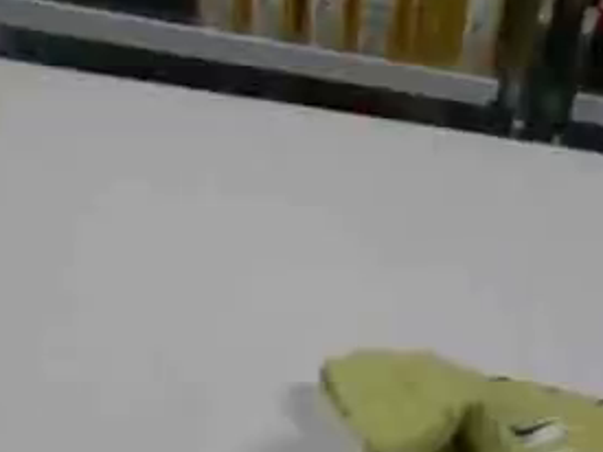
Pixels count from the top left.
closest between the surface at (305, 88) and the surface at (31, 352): The surface at (31, 352)
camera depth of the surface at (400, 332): 12.0 inches
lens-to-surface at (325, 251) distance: 14.3 inches
